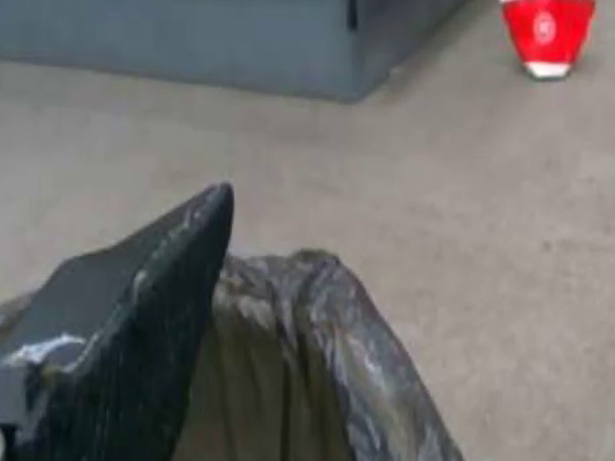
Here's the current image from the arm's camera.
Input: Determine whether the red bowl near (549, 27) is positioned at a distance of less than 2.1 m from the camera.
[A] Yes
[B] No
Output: A
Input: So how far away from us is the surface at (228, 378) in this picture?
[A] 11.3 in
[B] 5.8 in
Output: A
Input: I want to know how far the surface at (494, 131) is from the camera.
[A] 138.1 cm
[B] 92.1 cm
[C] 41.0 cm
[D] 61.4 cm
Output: B
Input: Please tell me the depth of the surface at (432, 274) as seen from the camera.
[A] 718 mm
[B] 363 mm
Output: A
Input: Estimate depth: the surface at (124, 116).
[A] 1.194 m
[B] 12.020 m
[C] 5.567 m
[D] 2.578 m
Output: A
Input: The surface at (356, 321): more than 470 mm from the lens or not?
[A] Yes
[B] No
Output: B
